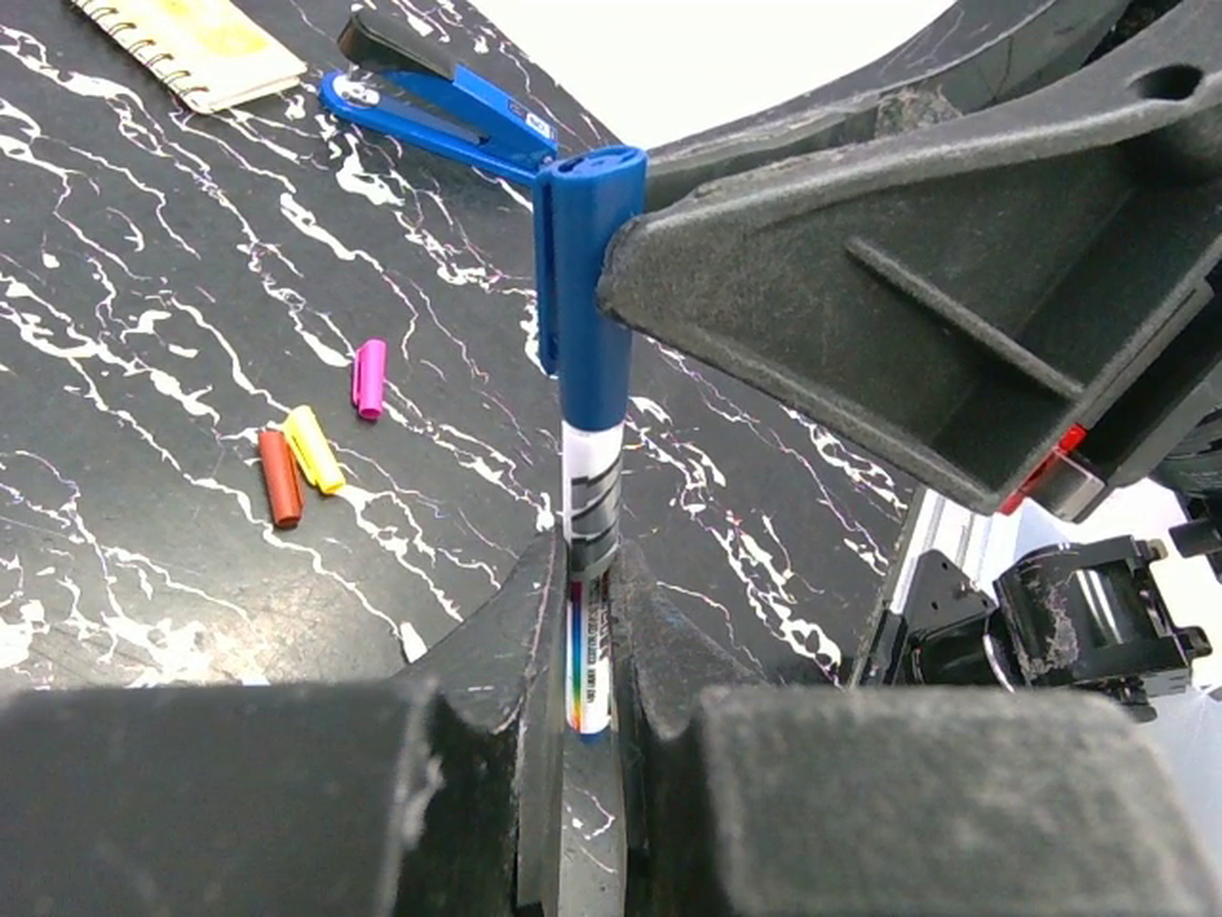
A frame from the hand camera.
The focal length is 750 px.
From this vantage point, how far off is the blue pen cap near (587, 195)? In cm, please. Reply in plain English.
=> Measured from the camera, the blue pen cap near (587, 195) is 9.4 cm away.
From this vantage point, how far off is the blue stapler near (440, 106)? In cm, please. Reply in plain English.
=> Measured from the camera, the blue stapler near (440, 106) is 46.7 cm away.
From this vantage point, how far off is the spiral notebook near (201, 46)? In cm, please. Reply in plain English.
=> Measured from the camera, the spiral notebook near (201, 46) is 42.1 cm away.
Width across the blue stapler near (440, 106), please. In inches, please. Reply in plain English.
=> From the image, the width of the blue stapler near (440, 106) is estimated at 2.1 in.
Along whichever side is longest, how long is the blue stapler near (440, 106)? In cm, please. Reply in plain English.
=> Along its longest axis, the blue stapler near (440, 106) measures 13.2 cm.
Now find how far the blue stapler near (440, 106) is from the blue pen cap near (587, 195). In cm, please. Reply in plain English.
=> Measured point to point, the blue pen cap near (587, 195) and the blue stapler near (440, 106) are 43.0 cm apart.
